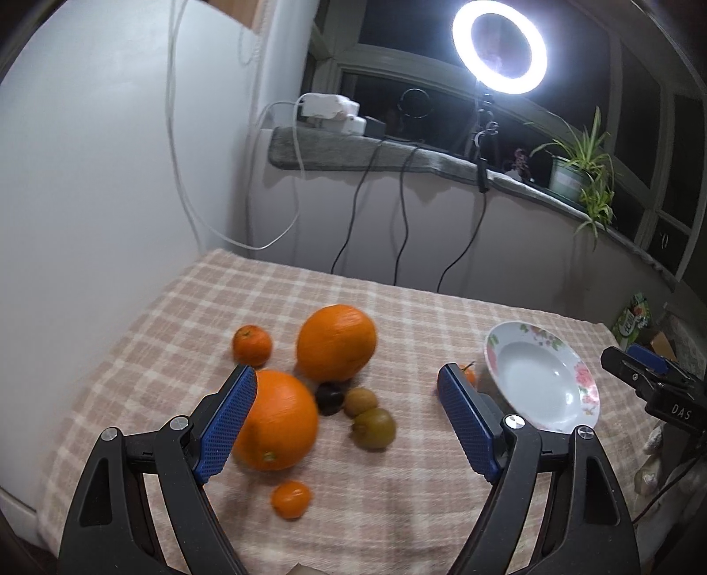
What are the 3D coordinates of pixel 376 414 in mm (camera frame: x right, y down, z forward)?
(21, 90, 189)

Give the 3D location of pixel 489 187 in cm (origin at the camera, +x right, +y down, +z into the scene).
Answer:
(28.5, -21.5, 46.5)

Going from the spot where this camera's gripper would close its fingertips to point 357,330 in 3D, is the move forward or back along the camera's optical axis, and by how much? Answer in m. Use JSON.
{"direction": "forward", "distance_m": 0.083}

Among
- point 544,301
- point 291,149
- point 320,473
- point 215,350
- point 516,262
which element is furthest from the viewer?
point 544,301

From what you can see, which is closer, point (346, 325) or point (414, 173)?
point (346, 325)

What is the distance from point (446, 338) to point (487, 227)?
1.079 ft

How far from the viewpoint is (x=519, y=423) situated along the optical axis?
67mm

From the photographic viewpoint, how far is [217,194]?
15.78 inches

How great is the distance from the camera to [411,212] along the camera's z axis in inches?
20.29

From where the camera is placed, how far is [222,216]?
1.450 feet

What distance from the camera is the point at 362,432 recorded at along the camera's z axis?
0.596 feet

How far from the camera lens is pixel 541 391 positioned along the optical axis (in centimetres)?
24.8

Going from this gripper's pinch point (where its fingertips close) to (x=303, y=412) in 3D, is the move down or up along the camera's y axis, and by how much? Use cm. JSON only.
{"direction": "down", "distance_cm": 3.9}

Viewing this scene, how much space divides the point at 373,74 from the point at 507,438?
132.3 centimetres

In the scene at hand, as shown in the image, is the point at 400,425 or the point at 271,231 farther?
the point at 271,231

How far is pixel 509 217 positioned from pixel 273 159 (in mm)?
497

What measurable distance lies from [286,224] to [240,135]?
0.705 ft

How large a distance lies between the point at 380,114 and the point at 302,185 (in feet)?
2.858

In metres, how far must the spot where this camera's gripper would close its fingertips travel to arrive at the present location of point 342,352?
0.075

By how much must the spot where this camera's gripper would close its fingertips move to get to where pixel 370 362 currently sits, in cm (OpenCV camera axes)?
(2.3, 3.4, 13.8)

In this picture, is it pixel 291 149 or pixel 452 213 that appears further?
pixel 452 213

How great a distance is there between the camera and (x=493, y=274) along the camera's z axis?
571 millimetres

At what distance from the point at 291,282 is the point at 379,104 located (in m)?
1.108

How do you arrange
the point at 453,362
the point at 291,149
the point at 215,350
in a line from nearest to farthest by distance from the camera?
the point at 215,350, the point at 453,362, the point at 291,149

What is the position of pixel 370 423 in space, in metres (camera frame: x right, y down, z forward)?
(0.016, 0.094, 0.182)

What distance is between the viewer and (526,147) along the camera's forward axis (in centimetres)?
96.8

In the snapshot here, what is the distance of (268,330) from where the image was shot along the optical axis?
11.12 inches
